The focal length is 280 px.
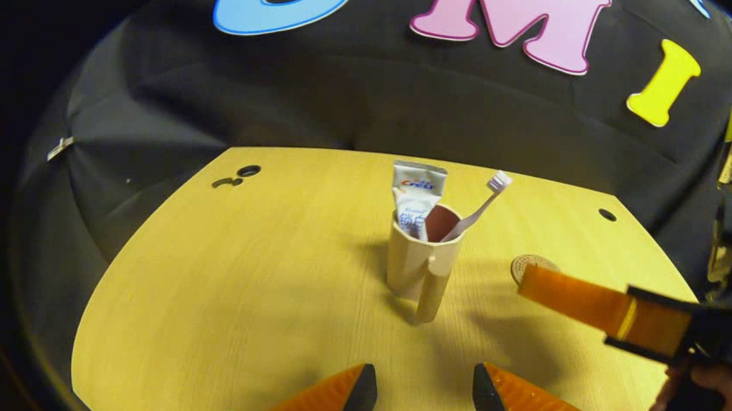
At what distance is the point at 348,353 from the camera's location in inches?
9.39

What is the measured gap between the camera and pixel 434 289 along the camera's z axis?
21.7cm

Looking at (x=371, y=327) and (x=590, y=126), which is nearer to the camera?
(x=371, y=327)

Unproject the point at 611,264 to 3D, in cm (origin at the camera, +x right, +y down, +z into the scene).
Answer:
(43.8, 10.6, 34.5)

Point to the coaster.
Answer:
(528, 259)

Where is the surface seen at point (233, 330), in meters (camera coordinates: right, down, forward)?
(-0.155, 0.144, 0.253)

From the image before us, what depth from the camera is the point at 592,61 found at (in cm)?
34.0

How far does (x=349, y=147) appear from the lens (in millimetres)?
633

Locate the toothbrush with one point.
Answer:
(484, 202)

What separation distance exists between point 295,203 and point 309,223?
0.067m

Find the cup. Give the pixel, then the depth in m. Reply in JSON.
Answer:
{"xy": [420, 261], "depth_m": 0.260}

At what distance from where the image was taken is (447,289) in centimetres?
31.4

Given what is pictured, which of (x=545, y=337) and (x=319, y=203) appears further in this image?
(x=319, y=203)

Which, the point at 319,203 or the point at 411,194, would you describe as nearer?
the point at 411,194

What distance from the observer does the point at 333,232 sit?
1.317 feet

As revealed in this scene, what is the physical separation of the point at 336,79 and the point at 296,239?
0.352 m

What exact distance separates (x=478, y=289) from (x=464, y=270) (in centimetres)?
3.8

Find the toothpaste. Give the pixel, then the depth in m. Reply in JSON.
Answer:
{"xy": [418, 192], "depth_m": 0.261}

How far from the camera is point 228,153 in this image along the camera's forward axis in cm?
65.0

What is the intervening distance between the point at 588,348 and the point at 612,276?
0.196 m

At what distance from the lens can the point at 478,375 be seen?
0.110 metres

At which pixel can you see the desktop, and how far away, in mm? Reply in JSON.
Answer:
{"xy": [236, 291], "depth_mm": 300}
